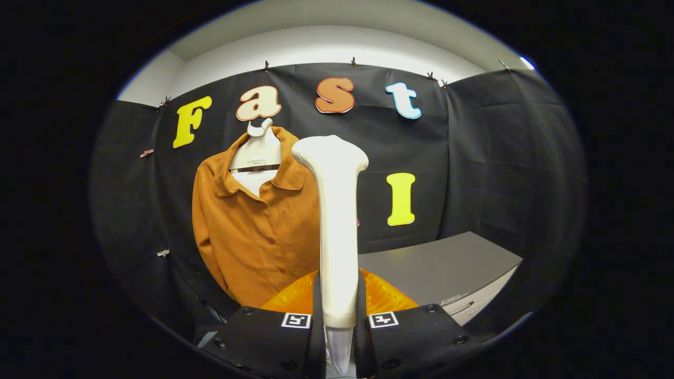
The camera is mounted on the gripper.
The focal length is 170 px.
The camera sees the rust-orange buttoned shirt @ (252, 231) at a depth of 36.2 centimetres.
The rust-orange buttoned shirt @ (252, 231) and the grey cabinet @ (442, 268) are 50.9 centimetres apart.
The grey cabinet @ (442, 268) sits deeper in the scene than the white garment steamer @ (336, 221), by 25.7 centimetres.
Checking the surface at (197, 206) against the surface at (487, 170), the farther from the camera turns out to be the surface at (487, 170).
distance from the white garment steamer @ (336, 221) to the surface at (278, 193) is roughly 27.7 centimetres
In the comparison between the surface at (215, 263) and the surface at (407, 167), the closer to the camera is the surface at (215, 263).
Seen from the camera, the surface at (209, 188) lies at a depth of 33.7 centimetres.
